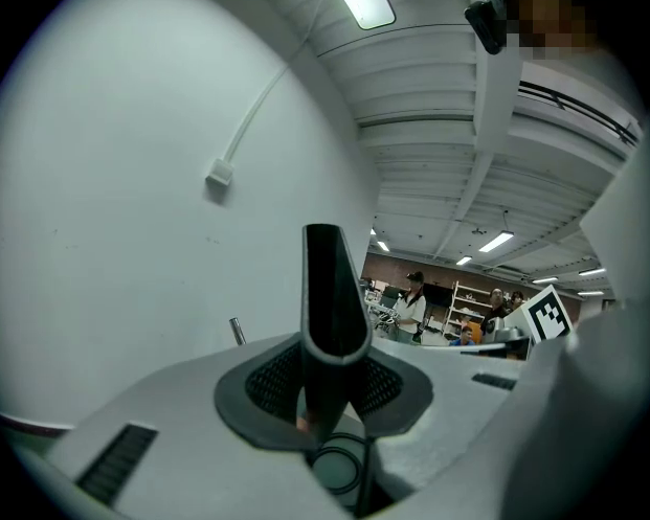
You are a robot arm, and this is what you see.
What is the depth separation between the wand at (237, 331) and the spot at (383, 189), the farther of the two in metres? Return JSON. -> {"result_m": 2.17}
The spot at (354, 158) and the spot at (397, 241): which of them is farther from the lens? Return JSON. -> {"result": "spot at (397, 241)"}
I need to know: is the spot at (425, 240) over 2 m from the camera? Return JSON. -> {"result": true}
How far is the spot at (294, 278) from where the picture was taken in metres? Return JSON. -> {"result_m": 1.04}
